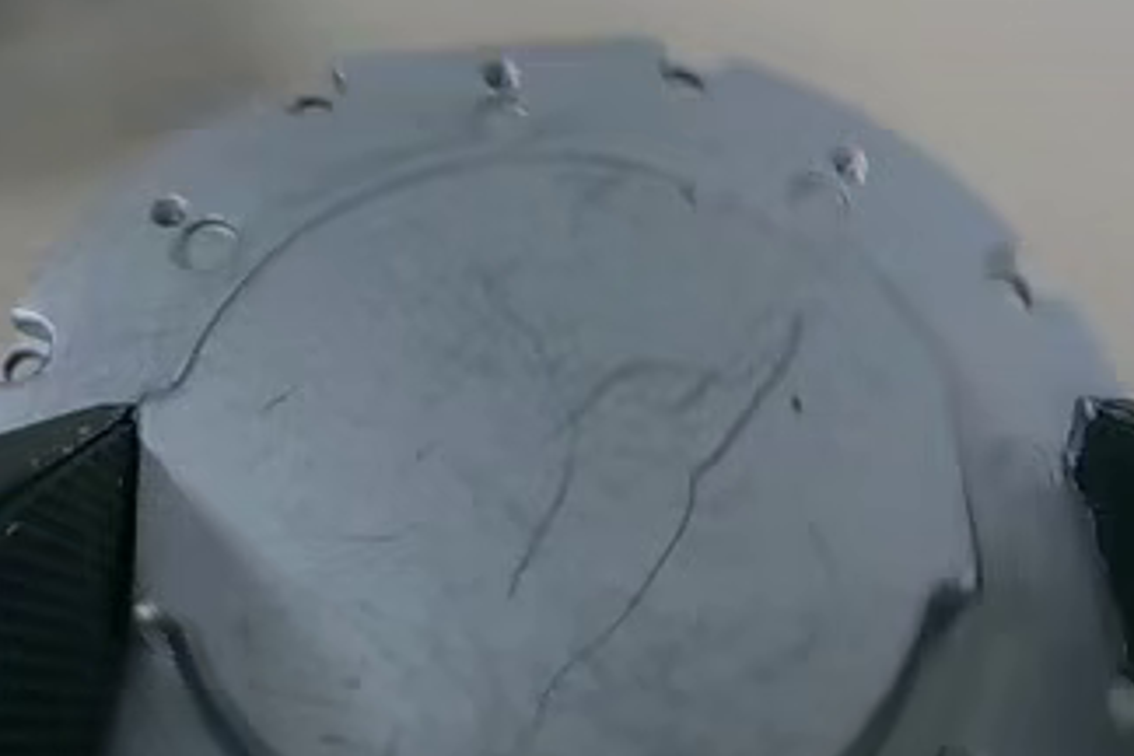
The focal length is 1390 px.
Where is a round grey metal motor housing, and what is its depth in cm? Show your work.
Position in the image: (631, 743)
Endpoints: (130, 657), (1089, 542)
Span in pixels = sqrt((1089 - 130)**2 + (657 - 542)**2) = 966 px
Real span ~ 6.5 cm
Distance = focal length * real span / span in pixels = 1390 * 6.5 / 966 = 9.4 cm
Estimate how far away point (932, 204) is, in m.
0.110
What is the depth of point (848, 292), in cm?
10.3
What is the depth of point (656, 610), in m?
0.089
